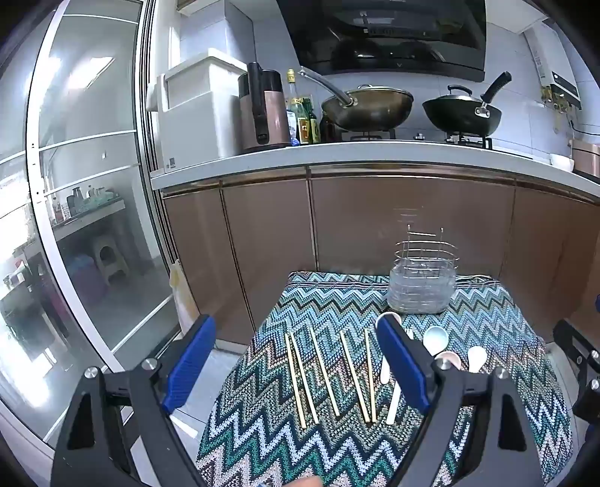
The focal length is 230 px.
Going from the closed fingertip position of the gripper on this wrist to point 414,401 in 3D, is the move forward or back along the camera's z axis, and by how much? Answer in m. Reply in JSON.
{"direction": "back", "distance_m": 0.066}

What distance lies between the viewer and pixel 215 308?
2.777ft

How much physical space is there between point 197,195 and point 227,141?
19.1 centimetres

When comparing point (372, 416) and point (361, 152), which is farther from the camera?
point (361, 152)

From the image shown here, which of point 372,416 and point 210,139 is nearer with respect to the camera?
point 372,416

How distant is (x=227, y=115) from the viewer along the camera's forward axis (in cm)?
56.8

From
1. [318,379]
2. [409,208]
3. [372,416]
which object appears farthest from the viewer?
[409,208]

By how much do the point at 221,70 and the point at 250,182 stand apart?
0.400 meters

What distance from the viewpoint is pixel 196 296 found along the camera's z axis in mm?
853

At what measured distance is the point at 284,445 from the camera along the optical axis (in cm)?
22.4

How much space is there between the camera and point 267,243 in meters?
0.655

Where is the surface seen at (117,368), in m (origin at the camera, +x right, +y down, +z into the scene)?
(-0.695, 0.452, 0.601)

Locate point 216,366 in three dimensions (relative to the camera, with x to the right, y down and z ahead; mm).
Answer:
(-361, 515, 903)

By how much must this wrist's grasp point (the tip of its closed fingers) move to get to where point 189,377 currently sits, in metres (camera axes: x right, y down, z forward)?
(-0.044, 0.018, -0.052)

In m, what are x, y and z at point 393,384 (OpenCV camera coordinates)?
(0.150, 0.206, 0.292)

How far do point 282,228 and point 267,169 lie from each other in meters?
0.163

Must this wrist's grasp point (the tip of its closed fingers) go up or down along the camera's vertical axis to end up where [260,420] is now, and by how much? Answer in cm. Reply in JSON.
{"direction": "down", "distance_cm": 20.5}

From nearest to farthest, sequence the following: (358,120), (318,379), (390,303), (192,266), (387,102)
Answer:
(318,379), (390,303), (387,102), (358,120), (192,266)

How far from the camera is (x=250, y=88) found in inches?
18.38

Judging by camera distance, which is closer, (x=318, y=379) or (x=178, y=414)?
(x=318, y=379)

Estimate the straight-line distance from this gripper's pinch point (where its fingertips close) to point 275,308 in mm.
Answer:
399

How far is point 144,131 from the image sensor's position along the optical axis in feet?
2.439

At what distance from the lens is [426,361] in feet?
0.238

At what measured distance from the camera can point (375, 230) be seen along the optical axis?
549 millimetres

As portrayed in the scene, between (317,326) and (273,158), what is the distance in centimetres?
40.2

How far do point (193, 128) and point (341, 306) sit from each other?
63.3 cm

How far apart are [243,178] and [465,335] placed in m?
0.642
